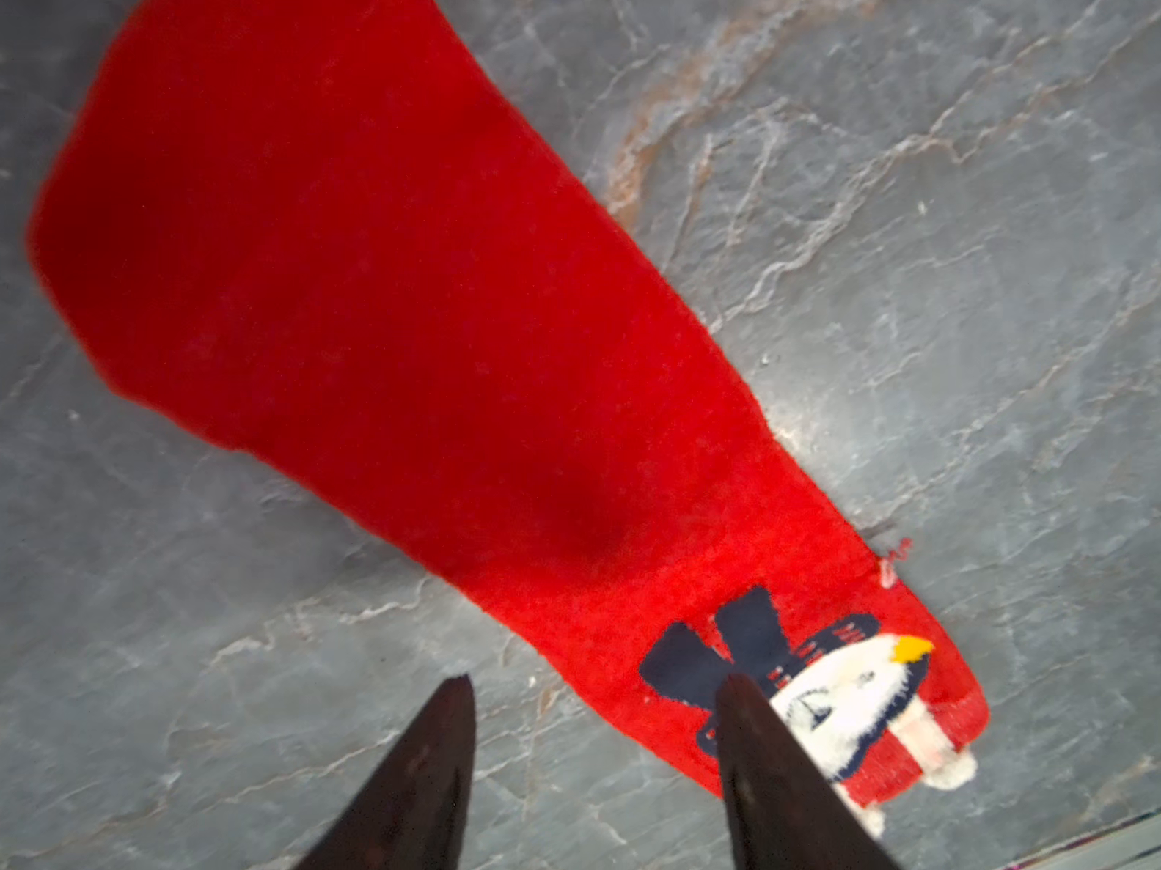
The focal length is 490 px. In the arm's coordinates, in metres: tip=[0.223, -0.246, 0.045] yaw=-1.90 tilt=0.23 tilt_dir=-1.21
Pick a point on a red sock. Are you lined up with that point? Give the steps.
Red sock: pixel (333, 265)
Going straight down, the gripper lands at: (565, 609)
Gap right in the picture ~ -0.041 m
Gap up in the picture ~ 0.076 m
Picture right, in the arm's axes = (cos(yaw), sin(yaw)) = (cos(-1.90), sin(-1.90)) = (-0.323, -0.946)
Picture up, in the arm's axes = (-sin(yaw), cos(yaw)) = (0.946, -0.323)
Move = gap right * picture right + gap up * picture up = -0.041 * (-0.323, -0.946) + 0.076 * (0.946, -0.323) = (0.085, 0.014) m
New position = tip + move = (0.223, -0.246) + (0.085, 0.014) = (0.308, -0.232) m
Distance to move = sqrt(0.085**2 + 0.014**2) = 0.086 m
Lined up (within 0.02 m)? 0.086 >= 0.02, so no
